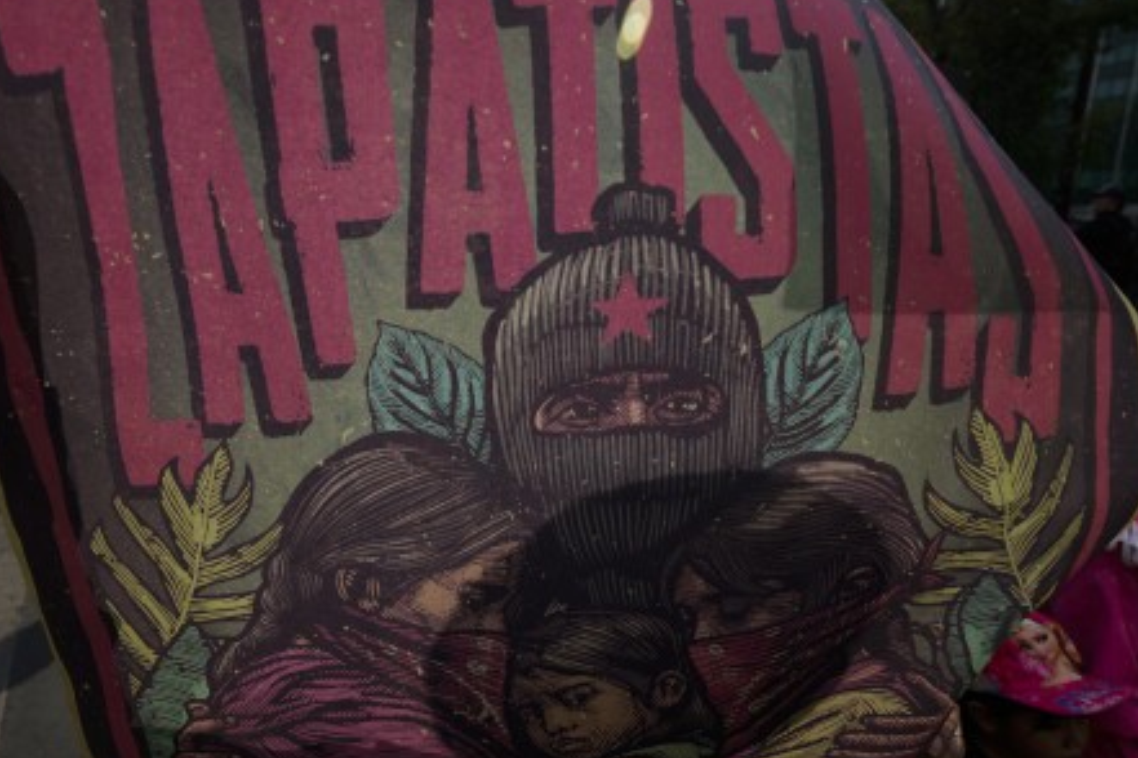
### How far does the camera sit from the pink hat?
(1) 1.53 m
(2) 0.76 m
1

